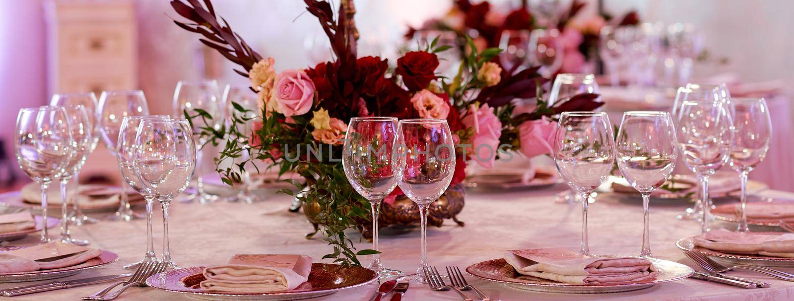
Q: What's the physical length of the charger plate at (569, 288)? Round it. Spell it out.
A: one foot
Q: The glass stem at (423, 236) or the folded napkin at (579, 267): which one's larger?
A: the folded napkin
